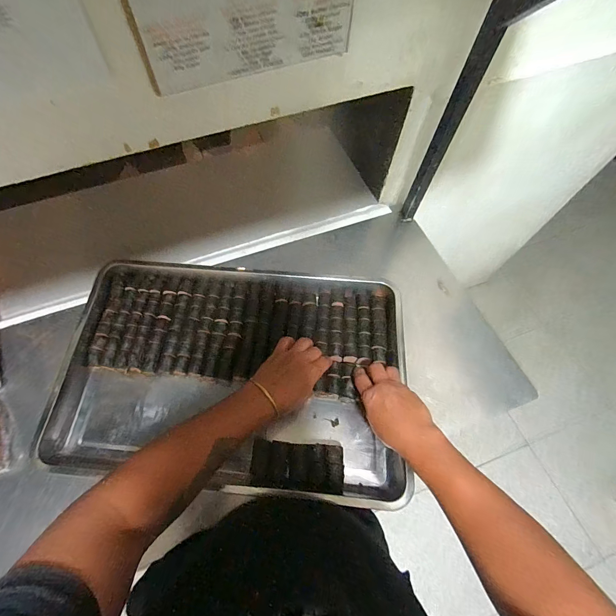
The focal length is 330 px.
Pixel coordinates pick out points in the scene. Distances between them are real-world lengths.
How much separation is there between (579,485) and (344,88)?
70.88 inches

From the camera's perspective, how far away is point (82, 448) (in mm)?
510

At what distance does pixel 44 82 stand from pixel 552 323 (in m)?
1.930

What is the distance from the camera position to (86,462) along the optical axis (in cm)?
50.6

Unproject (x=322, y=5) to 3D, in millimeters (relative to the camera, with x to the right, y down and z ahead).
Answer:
(16, -380, 429)

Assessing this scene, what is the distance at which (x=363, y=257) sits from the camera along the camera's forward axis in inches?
35.40

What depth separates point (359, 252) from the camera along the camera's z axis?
0.899 metres

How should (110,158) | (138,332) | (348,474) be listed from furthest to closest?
(138,332)
(348,474)
(110,158)

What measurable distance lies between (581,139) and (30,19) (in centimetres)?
114.8

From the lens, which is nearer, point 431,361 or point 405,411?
point 405,411

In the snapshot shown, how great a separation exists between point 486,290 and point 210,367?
148.3cm

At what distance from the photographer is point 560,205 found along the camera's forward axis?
120.3 cm

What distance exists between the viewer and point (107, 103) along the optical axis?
16.54 inches

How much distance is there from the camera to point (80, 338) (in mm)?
563

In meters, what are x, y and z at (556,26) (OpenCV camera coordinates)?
(0.398, -0.454, 0.583)

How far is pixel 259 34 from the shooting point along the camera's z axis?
1.391 feet

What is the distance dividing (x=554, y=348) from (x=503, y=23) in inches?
59.46

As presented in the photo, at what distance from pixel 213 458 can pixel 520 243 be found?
56.38 inches

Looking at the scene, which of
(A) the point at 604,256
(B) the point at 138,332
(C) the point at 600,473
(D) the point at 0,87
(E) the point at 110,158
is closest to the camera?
(D) the point at 0,87

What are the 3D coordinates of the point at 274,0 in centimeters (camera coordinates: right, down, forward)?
(-4.3, -36.6, 40.2)

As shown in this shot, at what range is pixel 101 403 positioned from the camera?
1.792 ft

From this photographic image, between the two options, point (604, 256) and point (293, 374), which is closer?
point (293, 374)

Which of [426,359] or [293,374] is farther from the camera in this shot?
[426,359]
